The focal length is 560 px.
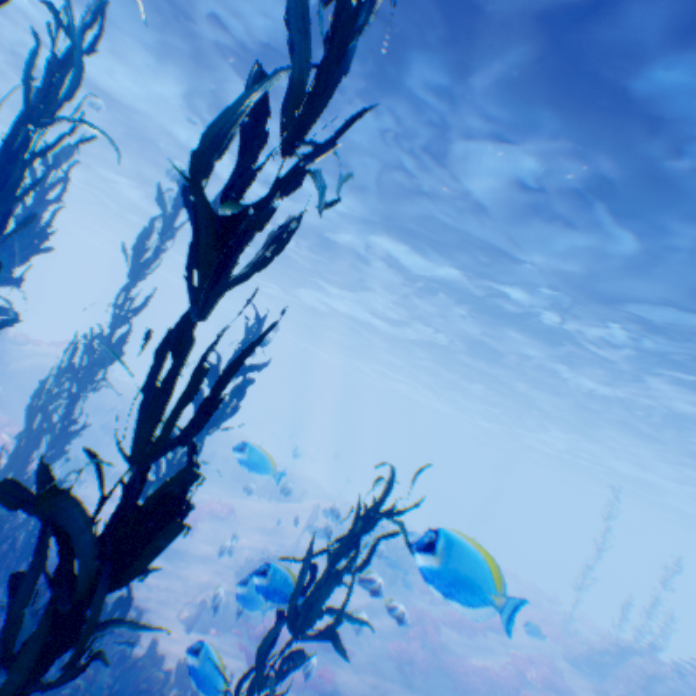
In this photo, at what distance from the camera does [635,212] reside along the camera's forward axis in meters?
12.2

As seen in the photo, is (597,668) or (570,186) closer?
(570,186)

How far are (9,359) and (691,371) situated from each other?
25.9m

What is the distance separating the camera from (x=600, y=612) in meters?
79.7

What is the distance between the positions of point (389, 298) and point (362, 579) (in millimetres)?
20008

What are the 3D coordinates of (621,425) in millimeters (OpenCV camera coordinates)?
(13895, 3873, 31379)

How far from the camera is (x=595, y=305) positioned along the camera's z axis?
1776 centimetres

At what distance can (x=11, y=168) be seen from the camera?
4.75 metres

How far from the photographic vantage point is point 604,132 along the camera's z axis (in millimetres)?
10257

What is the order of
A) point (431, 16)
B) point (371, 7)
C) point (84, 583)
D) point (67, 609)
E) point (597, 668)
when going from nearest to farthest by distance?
point (84, 583) → point (67, 609) → point (371, 7) → point (431, 16) → point (597, 668)

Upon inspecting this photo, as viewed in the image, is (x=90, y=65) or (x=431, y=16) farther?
(x=90, y=65)

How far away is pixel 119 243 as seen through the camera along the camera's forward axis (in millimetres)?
60103

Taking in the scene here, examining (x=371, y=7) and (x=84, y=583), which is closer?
(x=84, y=583)

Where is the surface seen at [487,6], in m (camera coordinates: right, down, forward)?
(2.06, -5.25, 8.57)

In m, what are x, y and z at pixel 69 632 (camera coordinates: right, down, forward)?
(-1.37, 1.37, 2.66)

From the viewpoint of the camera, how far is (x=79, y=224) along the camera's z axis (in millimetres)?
60864

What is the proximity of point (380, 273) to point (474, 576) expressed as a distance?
21510 mm

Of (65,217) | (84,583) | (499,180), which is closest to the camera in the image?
(84,583)

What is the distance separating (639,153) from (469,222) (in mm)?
5919

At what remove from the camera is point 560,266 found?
53.3ft

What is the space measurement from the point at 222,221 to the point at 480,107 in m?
9.70

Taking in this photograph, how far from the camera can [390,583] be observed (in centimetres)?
2174

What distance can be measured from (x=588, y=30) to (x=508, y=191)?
532 cm
